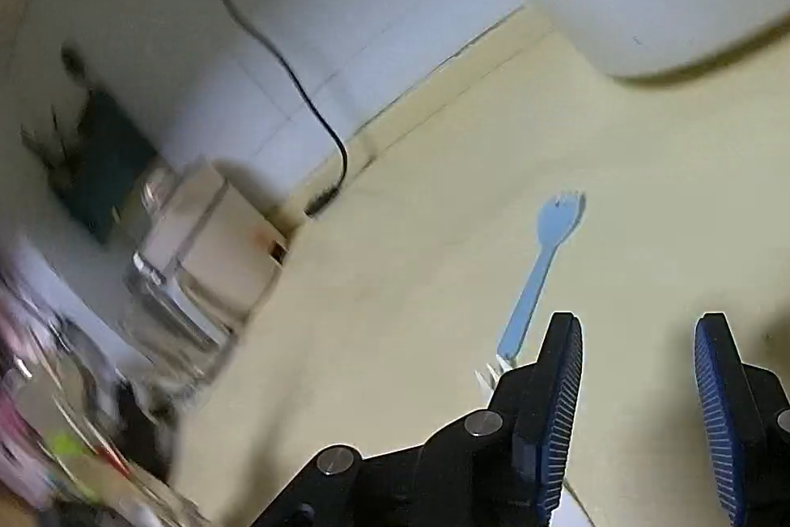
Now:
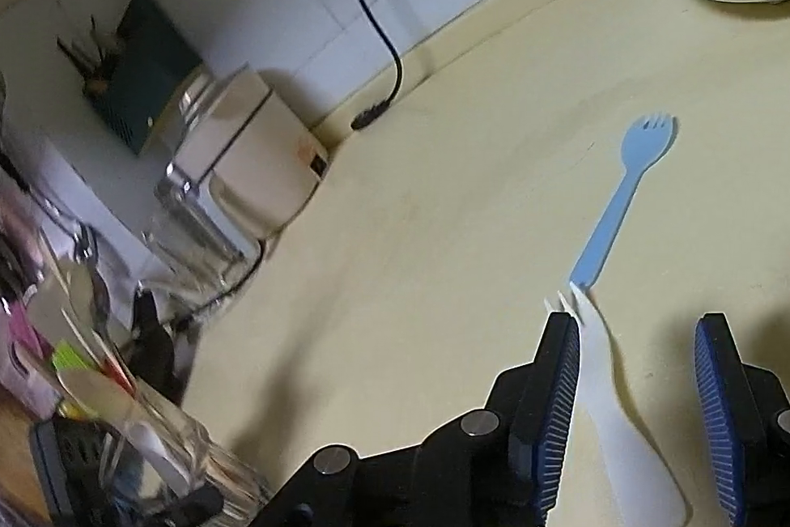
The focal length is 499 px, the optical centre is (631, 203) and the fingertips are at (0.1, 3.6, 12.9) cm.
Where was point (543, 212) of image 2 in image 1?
[474, 290]
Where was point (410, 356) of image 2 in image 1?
[371, 427]
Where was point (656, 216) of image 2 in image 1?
[572, 287]
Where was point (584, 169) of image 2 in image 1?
[509, 245]
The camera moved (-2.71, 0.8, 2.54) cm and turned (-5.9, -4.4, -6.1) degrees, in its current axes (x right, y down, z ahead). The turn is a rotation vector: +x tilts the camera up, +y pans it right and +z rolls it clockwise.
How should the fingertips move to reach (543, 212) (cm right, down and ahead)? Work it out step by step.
Same point in image 1: (474, 290)
Lens distortion: too large to triangulate
Estimated depth: about 26.6 cm
Right of the camera = (x - centre x) * depth / focal length = (543 - 631) * 26.6 / 499 = -4.7 cm
Down from the camera = (y - centre y) * depth / focal length = (212 - 203) * 26.6 / 499 = 0.5 cm
Offset = (right, down, depth) - fingertips = (-4.7, 0.5, 26.6) - (0.1, 3.6, 12.9) = (-4.8, -3.1, 13.7) cm
If I closed now, would that point be between the fingertips? no
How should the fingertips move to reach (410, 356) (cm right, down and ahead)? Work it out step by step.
Same point in image 1: (371, 427)
Lens distortion: too large to triangulate
Estimated depth: about 24.1 cm
Right of the camera: about -11.9 cm
Down from the camera: about 8.3 cm
Offset = (right, down, depth) - fingertips = (-11.9, 8.3, 24.1) - (0.1, 3.6, 12.9) = (-12.0, 4.7, 11.2) cm
If I closed now, would that point be between the fingertips? no
